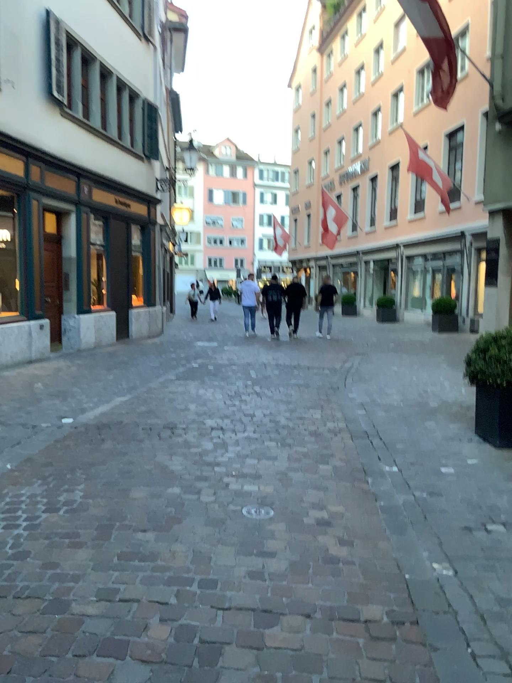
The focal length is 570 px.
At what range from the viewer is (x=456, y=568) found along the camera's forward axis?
2758 mm

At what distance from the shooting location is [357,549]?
2.87 metres

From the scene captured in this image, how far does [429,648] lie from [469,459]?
2.60 m

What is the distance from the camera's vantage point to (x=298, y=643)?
2.06 m

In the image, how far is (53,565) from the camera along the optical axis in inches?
103

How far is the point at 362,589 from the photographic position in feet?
8.15

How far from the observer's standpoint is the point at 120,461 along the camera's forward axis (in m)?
4.22

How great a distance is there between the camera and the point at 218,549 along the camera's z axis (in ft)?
9.18

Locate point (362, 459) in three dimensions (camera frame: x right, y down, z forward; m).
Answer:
(0.84, 0.98, 4.45)

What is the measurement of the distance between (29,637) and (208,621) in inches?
25.6

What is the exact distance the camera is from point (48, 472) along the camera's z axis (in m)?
4.02

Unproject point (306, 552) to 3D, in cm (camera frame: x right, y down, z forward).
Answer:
(26, 108, 281)

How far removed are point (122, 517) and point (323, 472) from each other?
5.04 ft

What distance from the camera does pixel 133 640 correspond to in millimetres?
2043

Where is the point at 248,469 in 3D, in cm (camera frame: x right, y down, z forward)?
(-5, 97, 407)
